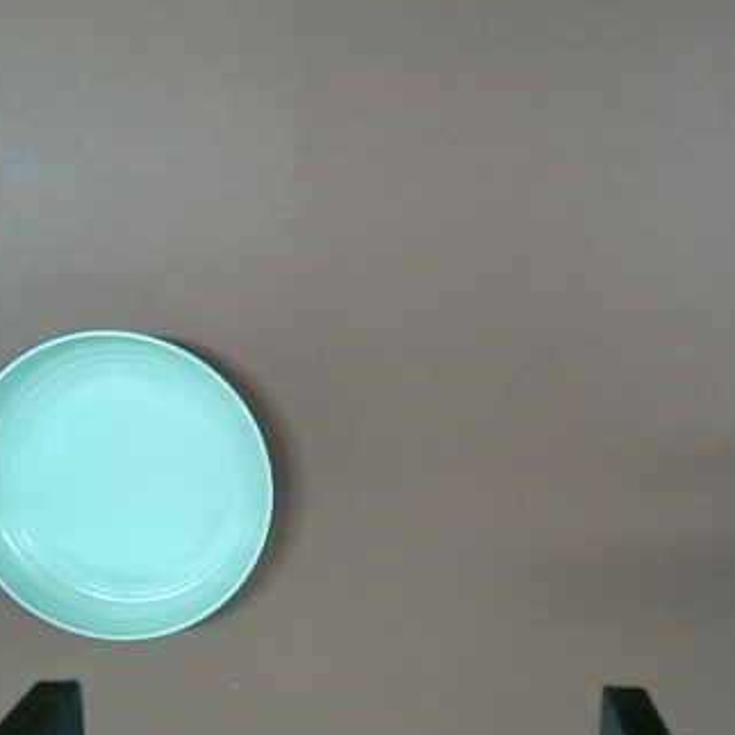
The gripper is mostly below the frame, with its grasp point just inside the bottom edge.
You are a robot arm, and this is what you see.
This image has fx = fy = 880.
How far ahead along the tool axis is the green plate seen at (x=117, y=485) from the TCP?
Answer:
40.5cm
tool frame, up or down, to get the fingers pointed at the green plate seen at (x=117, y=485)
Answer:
down
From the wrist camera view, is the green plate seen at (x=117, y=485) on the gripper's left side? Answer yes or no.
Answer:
yes
